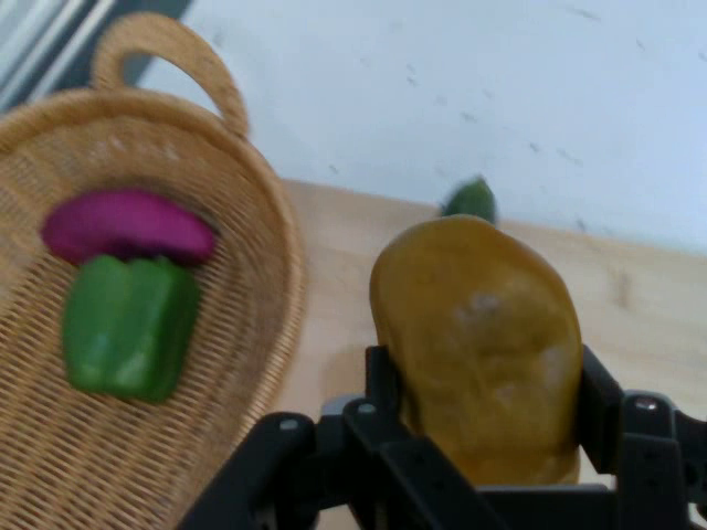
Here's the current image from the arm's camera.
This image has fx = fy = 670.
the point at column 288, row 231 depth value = 39.4 centimeters
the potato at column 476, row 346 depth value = 15.9 centimeters
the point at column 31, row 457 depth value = 42.1 centimeters
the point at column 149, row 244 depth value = 42.1 centimeters
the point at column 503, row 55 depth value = 50.4 centimeters
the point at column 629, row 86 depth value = 48.3 centimeters
